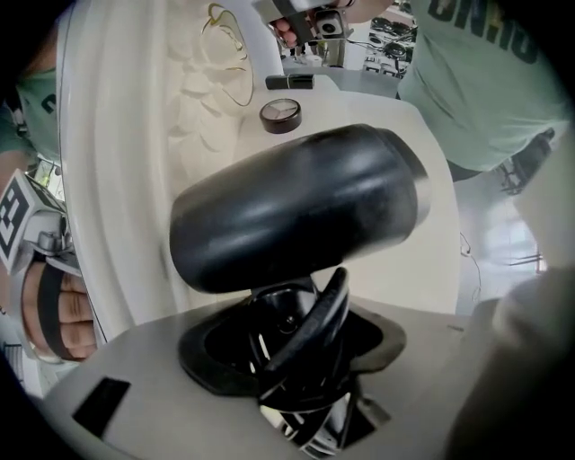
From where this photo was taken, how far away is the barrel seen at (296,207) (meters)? 0.064 m
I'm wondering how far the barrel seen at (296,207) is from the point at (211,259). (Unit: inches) 2.3 in
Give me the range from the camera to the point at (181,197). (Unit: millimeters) 85 mm
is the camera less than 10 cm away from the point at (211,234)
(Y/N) Y
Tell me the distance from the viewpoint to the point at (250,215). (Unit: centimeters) 6.7 cm
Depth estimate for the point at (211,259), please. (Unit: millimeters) 74 mm
